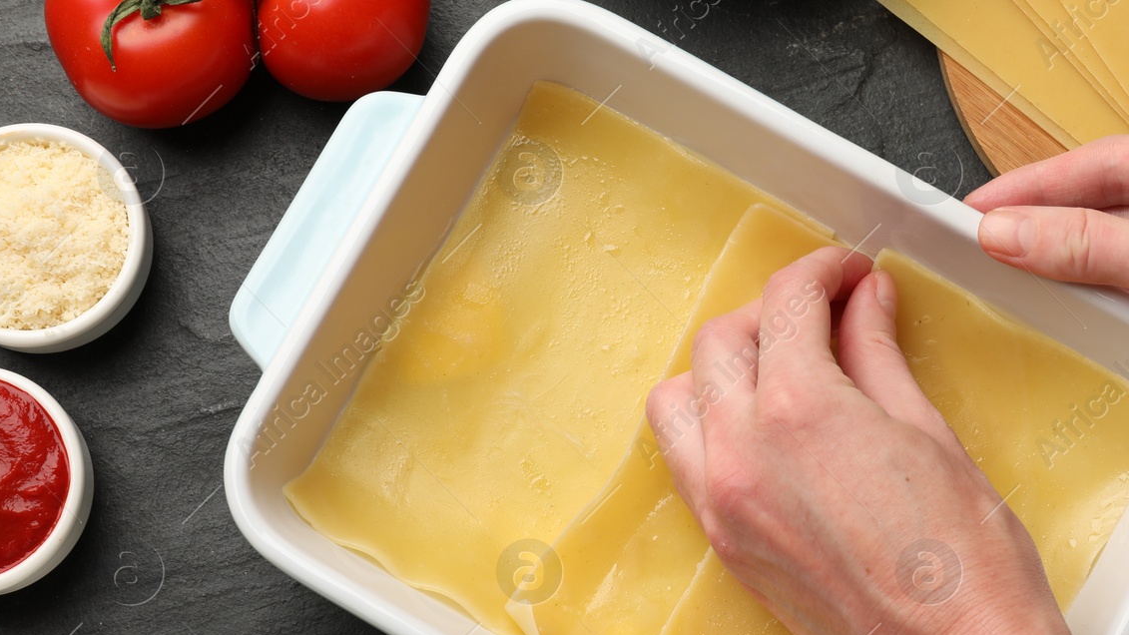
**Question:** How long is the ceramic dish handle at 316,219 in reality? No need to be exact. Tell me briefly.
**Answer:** 9 centimetres end to end.

